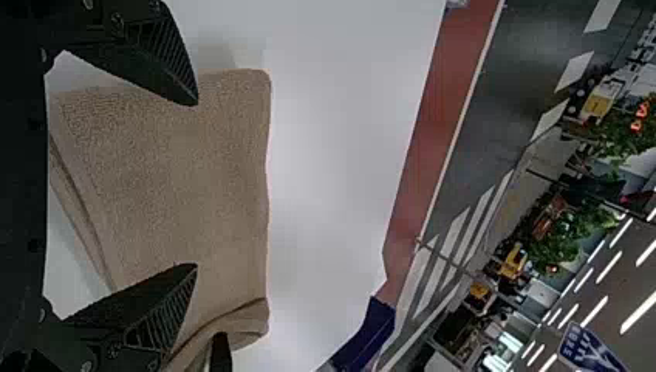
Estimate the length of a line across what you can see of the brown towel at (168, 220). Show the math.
Physical size: about 18.7 cm
Edge pixels: (71, 220), (266, 220)
Size in the image = 266 - 71 = 195 px
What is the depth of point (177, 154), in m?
0.288
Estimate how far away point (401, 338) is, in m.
5.465
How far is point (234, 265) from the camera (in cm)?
40.6
